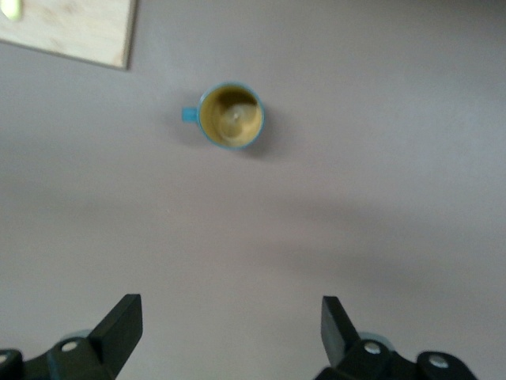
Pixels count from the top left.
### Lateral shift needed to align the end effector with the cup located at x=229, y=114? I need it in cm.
left 2.5 cm

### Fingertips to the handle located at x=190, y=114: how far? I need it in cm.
34.2 cm

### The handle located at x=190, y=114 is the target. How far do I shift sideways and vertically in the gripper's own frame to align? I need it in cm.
left 8.0 cm, up 13.8 cm

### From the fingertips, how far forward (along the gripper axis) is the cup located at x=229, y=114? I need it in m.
0.325 m

